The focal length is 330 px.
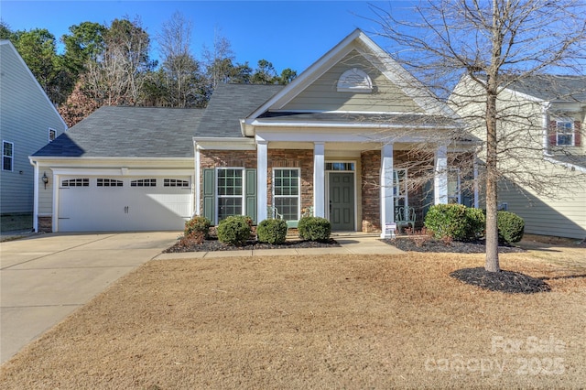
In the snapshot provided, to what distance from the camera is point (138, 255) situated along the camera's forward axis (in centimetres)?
798

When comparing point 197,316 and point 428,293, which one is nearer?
point 197,316

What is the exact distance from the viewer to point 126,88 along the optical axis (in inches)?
1059

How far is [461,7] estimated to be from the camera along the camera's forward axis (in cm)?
520

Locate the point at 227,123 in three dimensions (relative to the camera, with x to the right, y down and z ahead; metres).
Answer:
(-2.38, -2.62, 12.05)

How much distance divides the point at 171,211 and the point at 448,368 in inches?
482

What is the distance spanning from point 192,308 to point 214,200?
270 inches

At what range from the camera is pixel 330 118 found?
9.65 m

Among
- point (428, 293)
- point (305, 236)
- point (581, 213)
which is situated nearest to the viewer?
point (428, 293)

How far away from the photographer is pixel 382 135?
29.9 ft

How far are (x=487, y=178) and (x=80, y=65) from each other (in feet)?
107

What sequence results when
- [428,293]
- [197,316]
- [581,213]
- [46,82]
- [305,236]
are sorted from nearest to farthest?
[197,316], [428,293], [305,236], [581,213], [46,82]

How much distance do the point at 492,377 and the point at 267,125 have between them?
7885 mm

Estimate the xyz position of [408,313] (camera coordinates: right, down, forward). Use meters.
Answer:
(1.41, 1.44, 4.04)

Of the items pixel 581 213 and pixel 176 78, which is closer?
pixel 581 213

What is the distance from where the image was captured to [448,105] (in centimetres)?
611

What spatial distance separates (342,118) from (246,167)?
11.8ft

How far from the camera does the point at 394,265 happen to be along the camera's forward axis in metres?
6.64

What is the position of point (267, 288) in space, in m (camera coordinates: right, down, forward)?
(-0.39, 1.45, 5.11)

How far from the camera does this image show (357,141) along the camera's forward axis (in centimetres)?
973

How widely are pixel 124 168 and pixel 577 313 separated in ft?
44.6

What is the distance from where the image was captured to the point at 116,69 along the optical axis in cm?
2680

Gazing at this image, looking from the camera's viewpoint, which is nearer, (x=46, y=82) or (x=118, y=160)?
(x=118, y=160)
